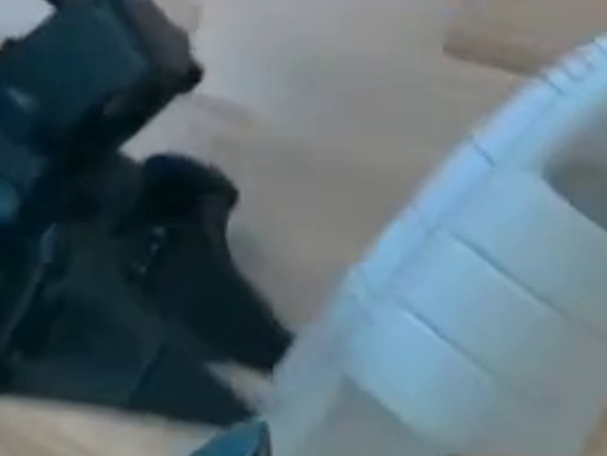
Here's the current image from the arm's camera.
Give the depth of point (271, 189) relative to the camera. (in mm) 389 millimetres
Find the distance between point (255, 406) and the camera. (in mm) 264 millimetres
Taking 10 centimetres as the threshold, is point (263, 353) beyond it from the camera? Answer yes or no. yes
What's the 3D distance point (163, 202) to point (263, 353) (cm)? 7 centimetres
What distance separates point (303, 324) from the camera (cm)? 37 centimetres
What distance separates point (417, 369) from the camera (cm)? 23 centimetres
